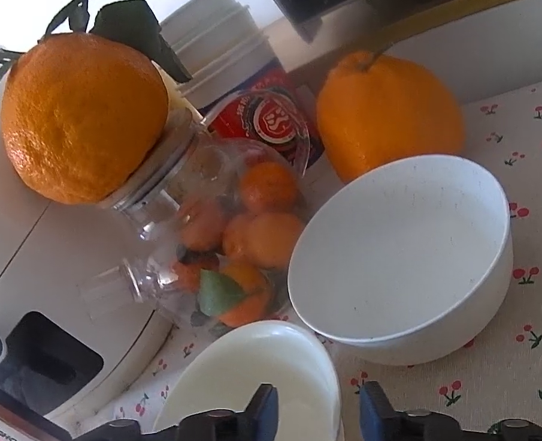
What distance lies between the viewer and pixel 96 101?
0.205 metres

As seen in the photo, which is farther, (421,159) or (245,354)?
(421,159)

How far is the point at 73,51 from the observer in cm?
20.7

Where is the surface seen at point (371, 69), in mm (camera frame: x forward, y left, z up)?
(249, -57, 90)

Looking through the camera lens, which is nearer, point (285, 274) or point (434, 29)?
point (285, 274)

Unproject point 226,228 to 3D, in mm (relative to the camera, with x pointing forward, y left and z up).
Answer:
(287, 29, -5)

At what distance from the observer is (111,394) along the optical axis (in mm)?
331

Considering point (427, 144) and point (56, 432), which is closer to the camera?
point (427, 144)

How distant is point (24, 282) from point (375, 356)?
0.784ft

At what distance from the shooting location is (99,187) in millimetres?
227

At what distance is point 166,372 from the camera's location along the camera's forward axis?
317 mm

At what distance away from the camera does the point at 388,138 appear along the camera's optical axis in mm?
248

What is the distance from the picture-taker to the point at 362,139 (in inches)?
10.00

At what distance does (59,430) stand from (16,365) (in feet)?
0.199

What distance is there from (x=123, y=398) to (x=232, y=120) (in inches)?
9.20

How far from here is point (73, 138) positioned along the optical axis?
20.3cm

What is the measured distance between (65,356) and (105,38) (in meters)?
0.226

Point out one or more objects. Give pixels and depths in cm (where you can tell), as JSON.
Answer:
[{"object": "white bowl", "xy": [400, 255], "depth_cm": 23.6}, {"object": "cream plate", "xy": [253, 376]}]
